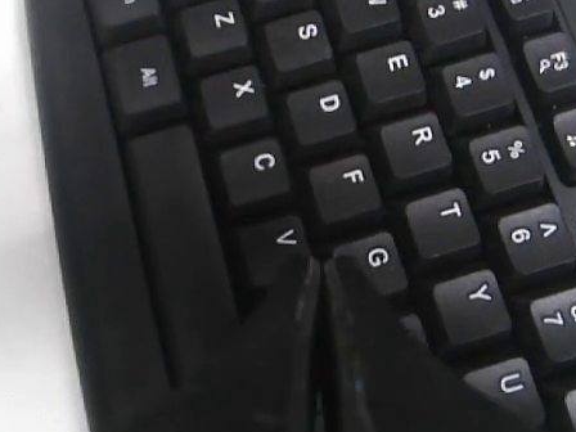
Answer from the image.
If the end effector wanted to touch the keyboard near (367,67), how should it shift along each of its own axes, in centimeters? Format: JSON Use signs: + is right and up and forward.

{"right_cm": 1.2, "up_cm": 4.0, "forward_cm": 5.1}

